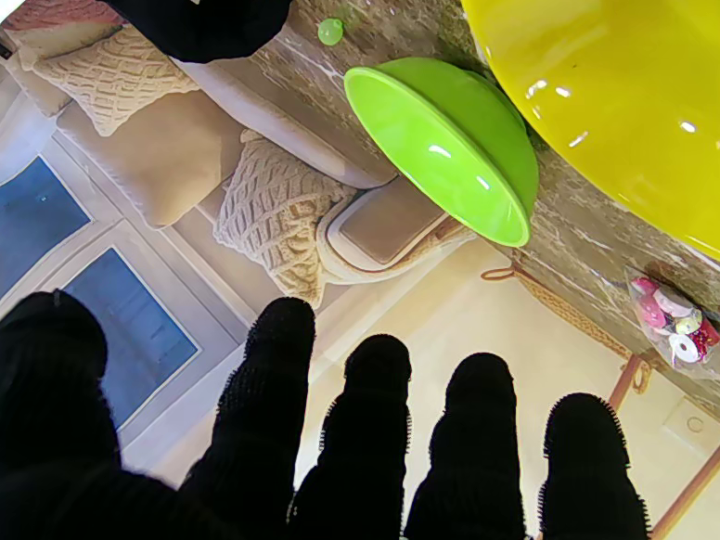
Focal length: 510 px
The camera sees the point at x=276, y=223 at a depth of 64.5 cm.
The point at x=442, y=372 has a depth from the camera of 58.5 cm.
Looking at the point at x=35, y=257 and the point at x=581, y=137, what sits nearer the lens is the point at x=581, y=137.
